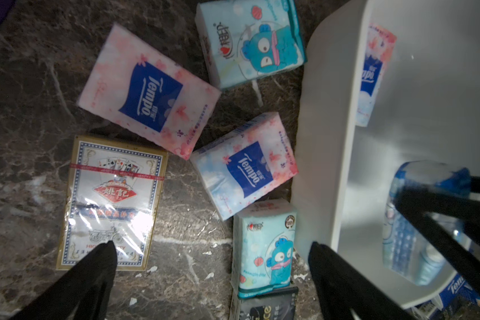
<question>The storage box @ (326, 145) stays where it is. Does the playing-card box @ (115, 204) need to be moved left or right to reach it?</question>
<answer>Right</answer>
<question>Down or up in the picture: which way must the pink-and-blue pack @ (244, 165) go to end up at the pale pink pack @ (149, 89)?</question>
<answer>Up</answer>
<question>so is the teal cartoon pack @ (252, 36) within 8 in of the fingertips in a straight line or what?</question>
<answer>Yep</answer>
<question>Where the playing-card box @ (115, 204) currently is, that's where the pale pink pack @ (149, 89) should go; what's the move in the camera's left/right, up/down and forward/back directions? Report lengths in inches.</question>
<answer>Left 1.1 in; down 2.8 in; forward 0.6 in</answer>
